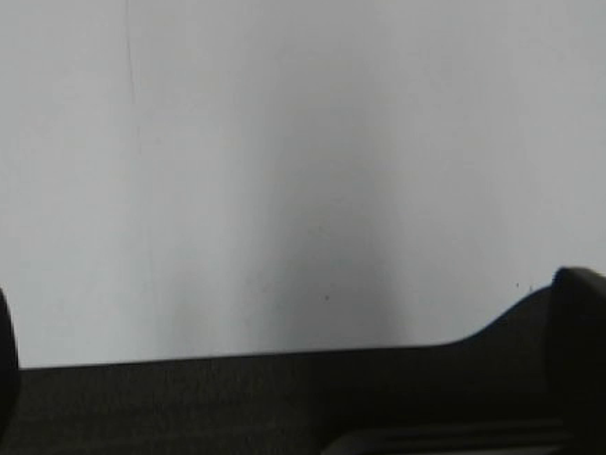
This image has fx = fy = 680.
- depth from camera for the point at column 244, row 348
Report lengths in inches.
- 10.9 in
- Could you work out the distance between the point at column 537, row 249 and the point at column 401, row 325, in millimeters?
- 64 mm
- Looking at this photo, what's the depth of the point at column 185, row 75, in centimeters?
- 28.1 cm
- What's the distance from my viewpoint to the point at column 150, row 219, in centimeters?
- 27.5 cm
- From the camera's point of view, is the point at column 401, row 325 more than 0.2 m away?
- Yes
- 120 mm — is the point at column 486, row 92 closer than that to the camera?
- No
